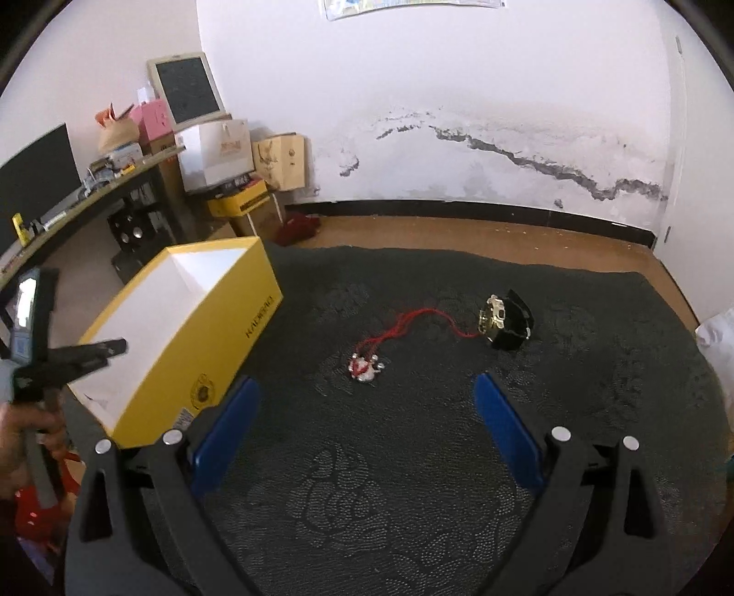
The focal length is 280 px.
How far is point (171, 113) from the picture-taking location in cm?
104.0

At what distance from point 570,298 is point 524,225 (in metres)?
1.273

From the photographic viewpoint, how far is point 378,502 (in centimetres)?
19.2

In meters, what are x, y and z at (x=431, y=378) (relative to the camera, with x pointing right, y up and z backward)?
(0.065, -0.082, -0.282)

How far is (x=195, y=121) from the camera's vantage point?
1212 millimetres

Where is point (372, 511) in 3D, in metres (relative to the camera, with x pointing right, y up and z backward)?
(0.003, -0.175, -0.186)

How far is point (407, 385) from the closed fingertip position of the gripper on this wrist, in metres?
0.164

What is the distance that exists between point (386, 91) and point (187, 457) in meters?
1.581

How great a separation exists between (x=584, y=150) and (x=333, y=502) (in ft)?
5.595

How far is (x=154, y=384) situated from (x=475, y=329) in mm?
352

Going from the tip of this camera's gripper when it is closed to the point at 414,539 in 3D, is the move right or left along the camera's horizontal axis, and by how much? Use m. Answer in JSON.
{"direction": "right", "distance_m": 0.035}

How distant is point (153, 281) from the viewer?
0.391m

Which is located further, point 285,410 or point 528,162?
point 528,162

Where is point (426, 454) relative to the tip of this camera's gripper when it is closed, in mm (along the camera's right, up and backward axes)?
(50, -100, -91)

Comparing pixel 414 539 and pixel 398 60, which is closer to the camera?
pixel 414 539

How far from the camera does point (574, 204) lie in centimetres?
119.4

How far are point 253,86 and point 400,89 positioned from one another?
920mm

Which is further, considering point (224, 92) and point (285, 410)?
point (224, 92)

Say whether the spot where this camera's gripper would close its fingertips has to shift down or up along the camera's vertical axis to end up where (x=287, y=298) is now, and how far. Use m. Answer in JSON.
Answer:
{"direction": "up", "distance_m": 0.041}

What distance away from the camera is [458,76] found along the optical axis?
100.0cm

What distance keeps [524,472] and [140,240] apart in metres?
1.372

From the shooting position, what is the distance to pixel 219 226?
4.105ft

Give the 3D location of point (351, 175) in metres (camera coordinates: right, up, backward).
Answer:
(-0.105, 0.737, -1.543)

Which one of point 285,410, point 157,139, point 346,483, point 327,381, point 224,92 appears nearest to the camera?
point 346,483

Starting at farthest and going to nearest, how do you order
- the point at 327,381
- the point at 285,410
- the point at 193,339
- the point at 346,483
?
1. the point at 327,381
2. the point at 285,410
3. the point at 193,339
4. the point at 346,483

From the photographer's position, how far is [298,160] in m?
1.463

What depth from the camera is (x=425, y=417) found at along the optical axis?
9.81 inches
